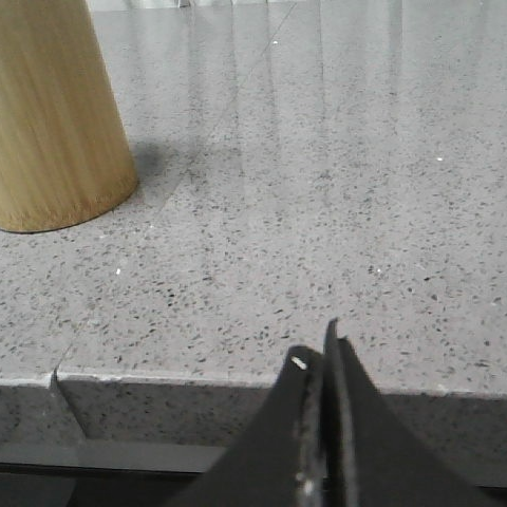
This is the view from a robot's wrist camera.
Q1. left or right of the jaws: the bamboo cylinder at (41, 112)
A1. left

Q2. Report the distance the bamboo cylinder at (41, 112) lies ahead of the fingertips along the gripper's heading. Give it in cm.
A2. 13.9

